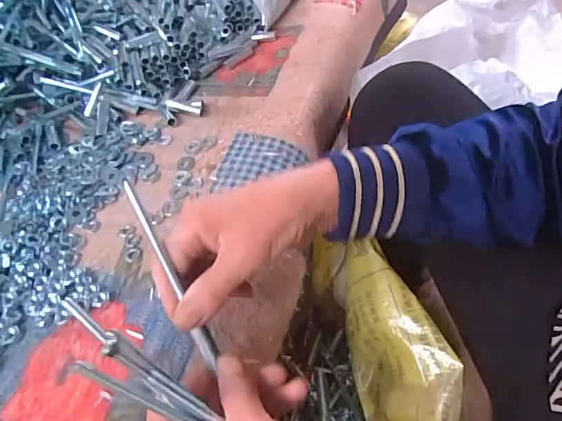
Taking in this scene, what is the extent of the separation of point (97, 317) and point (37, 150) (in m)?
0.250

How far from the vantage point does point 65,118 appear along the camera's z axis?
0.520m

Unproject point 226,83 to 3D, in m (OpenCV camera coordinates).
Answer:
(-0.068, -0.158, 0.549)

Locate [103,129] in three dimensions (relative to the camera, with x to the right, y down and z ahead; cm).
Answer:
(-20.2, -9.2, 50.1)

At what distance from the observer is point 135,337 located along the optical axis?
32.2 centimetres

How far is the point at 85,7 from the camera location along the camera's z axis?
564 mm

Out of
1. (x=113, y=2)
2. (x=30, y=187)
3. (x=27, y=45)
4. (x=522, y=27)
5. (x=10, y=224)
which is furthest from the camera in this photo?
(x=522, y=27)

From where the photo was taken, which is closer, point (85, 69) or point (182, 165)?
point (182, 165)

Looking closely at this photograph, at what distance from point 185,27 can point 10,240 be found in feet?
1.136

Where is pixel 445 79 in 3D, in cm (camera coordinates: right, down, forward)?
(17.9, -14.2, 47.9)

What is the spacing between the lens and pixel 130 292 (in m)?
0.354

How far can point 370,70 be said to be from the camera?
0.630 metres

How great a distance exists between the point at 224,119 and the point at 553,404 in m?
0.392

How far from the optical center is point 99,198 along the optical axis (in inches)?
17.03

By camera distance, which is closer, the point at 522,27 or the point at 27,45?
the point at 27,45

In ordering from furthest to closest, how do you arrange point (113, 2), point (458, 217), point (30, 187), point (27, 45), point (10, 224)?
point (113, 2), point (27, 45), point (30, 187), point (10, 224), point (458, 217)

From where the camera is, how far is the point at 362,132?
1.745 ft

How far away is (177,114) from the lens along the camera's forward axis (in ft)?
1.652

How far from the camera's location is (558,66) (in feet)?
2.342

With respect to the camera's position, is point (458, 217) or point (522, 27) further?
point (522, 27)

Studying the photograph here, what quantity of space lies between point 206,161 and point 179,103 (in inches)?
3.98

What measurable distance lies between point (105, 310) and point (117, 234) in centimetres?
7.9

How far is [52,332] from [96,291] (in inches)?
1.68
